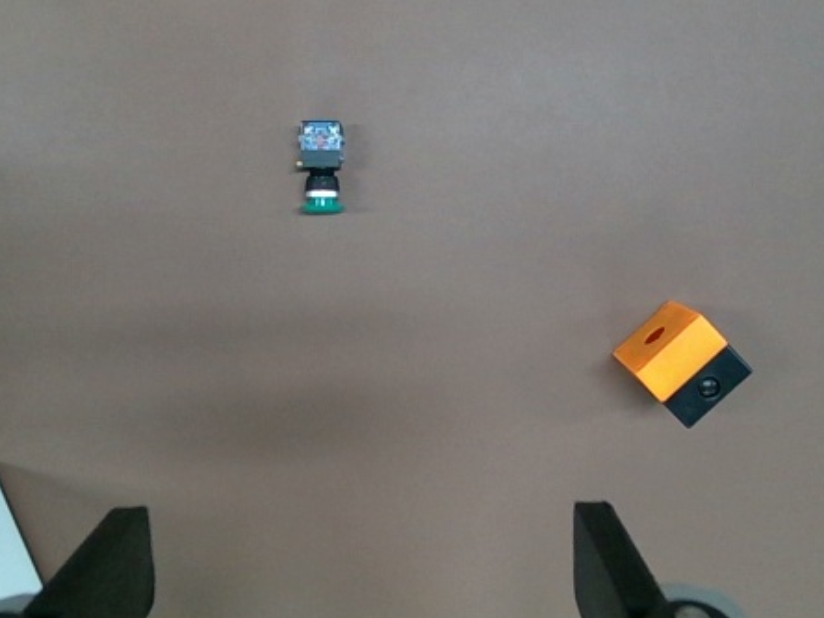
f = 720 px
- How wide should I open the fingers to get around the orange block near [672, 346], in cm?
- 7.0cm
